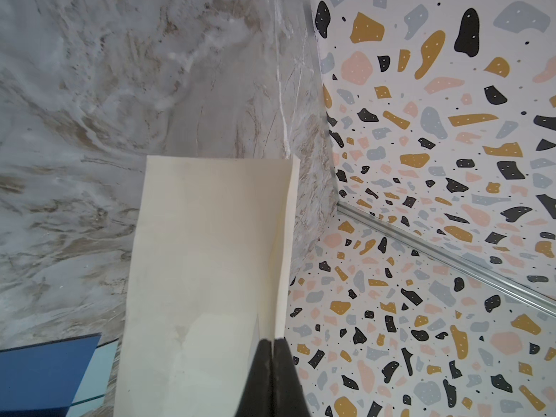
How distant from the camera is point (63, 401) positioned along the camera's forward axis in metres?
0.283

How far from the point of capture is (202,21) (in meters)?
0.242

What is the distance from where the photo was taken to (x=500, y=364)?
23.28 inches

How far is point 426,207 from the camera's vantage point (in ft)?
1.960

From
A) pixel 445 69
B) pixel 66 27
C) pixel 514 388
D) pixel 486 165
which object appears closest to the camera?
pixel 66 27

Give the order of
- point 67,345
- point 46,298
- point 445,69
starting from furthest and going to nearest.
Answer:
point 445,69 > point 67,345 > point 46,298

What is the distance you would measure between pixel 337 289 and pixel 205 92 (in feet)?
2.194

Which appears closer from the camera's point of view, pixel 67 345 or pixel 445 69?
pixel 67 345

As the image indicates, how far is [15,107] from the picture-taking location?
0.548 feet

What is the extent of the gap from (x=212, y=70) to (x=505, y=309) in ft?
2.826

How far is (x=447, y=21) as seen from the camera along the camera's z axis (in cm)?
28.2

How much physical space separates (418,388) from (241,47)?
31.90 inches

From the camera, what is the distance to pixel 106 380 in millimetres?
322

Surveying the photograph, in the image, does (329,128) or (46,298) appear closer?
(46,298)

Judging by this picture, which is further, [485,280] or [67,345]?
[485,280]

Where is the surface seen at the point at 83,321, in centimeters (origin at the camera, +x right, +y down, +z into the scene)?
(-22.1, 12.1, 26.5)

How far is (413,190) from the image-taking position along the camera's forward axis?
57.4 cm

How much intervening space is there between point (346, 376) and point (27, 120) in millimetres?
799

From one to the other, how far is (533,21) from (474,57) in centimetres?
5.4

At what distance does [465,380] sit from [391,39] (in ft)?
2.449

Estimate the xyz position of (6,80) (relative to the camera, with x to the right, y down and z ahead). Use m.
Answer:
(-0.181, -0.080, 0.159)

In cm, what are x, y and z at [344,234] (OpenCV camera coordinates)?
(22.8, 8.7, 82.7)

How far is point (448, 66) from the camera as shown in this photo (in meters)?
0.319
